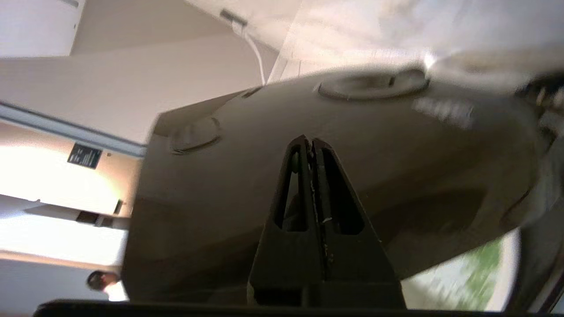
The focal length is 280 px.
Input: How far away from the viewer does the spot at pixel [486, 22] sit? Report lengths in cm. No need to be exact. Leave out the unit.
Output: 35
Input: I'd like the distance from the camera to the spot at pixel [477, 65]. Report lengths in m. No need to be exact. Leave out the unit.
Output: 0.41
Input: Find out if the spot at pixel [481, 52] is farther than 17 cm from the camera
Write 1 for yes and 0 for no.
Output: 1
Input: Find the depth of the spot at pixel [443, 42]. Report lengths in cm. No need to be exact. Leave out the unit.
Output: 45
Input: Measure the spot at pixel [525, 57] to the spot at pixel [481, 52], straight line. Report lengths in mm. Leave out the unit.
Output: 71
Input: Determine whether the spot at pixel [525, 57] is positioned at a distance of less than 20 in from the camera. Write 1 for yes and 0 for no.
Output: 1
